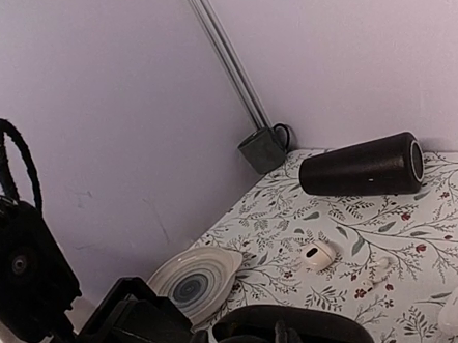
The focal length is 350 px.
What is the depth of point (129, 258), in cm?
71.4
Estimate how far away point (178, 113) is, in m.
0.774
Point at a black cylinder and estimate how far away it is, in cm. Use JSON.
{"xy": [385, 165], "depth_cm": 50.9}
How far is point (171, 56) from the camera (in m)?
0.754
